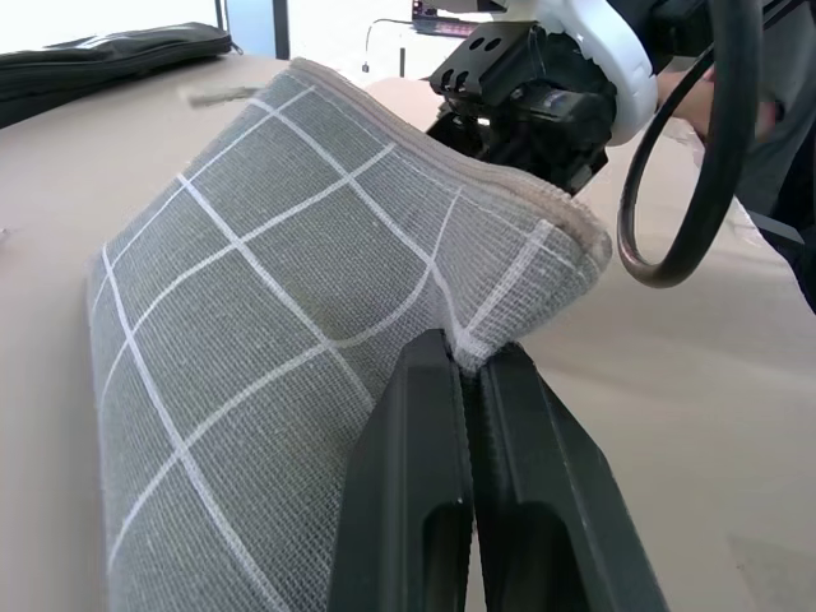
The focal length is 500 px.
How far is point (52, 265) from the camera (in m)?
0.224
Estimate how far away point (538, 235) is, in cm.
7.8
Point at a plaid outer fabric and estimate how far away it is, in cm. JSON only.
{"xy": [327, 235], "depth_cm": 12.8}
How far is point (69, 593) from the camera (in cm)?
10.7
